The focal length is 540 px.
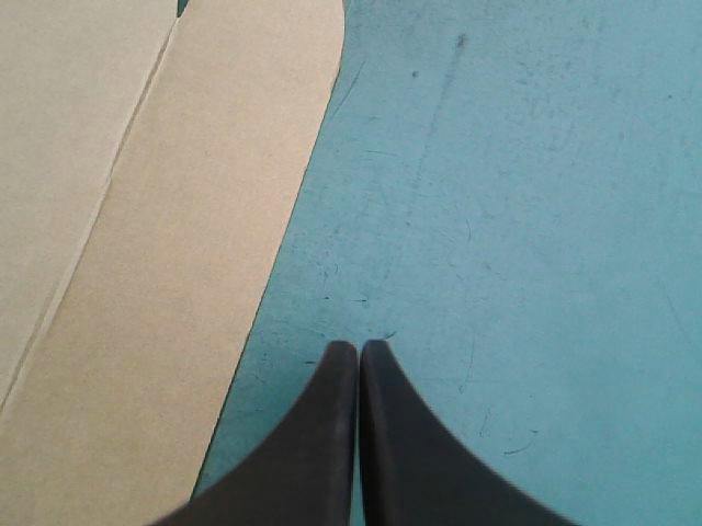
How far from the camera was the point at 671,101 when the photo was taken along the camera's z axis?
334 mm

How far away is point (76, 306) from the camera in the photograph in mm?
277

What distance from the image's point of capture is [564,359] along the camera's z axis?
0.959 feet

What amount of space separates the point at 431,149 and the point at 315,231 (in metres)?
0.084

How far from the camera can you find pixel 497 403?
0.284m

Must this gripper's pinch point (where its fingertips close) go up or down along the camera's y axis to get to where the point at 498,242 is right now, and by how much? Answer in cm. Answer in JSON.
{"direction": "up", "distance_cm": 2.9}

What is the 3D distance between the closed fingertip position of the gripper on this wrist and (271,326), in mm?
168

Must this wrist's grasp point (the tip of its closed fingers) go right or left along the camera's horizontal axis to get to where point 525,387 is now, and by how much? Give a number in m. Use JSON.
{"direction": "right", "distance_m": 0.092}

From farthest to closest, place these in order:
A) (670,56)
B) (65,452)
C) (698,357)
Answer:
(670,56)
(698,357)
(65,452)

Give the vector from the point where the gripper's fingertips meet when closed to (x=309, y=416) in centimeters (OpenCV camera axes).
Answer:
(-0.8, -0.4, -3.6)

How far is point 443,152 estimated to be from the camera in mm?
315

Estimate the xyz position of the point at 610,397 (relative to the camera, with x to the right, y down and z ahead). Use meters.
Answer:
(0.138, 0.085, 0.290)

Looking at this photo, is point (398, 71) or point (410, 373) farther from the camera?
point (398, 71)

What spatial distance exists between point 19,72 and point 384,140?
206 millimetres

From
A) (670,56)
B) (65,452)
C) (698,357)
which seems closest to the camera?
(65,452)

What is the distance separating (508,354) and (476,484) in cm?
23.5

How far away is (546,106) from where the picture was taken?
1.074ft

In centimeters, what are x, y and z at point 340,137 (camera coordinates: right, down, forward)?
(-0.5, -5.8, 31.3)

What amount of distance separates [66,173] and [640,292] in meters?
0.320

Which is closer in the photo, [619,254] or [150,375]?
[150,375]

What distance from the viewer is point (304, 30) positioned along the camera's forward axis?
32.7 centimetres

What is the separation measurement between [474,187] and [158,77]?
19.1 cm

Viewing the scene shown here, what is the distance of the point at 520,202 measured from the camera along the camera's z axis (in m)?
0.312

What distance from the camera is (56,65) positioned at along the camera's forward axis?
1.004ft

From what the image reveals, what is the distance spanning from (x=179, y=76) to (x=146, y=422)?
188 mm

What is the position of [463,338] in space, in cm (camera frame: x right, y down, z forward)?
(6.1, 5.4, 29.1)

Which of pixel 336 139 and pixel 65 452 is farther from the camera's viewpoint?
pixel 336 139
